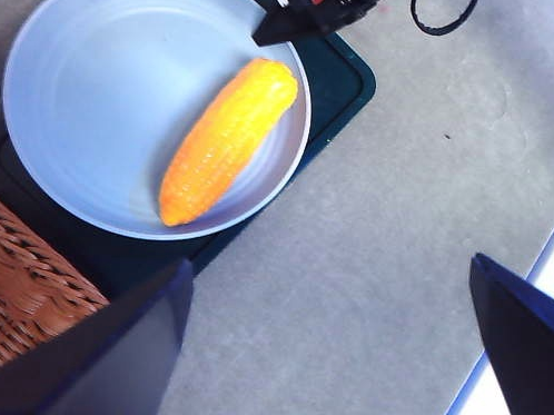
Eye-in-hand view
the basket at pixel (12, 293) distance along gripper axis: 0.14 metres
tool tip to the corn: 0.23 metres
forward gap from the fingertips along the gripper's axis to the plate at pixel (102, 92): 0.25 metres
